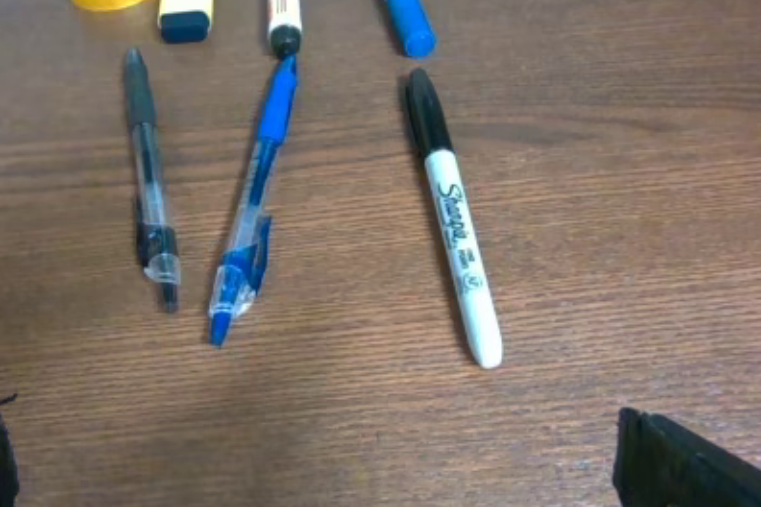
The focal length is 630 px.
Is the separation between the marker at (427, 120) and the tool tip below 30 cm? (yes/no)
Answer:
yes
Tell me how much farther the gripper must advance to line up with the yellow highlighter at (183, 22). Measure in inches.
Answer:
The fingertips would draw level with the yellow highlighter at (183, 22) after a forward move of 9.4 in.
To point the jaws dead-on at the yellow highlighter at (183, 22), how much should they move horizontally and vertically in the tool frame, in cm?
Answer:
The alignment correction needed for the yellow highlighter at (183, 22) in the end effector's frame is 6.8 cm to the left and 3.1 cm up.
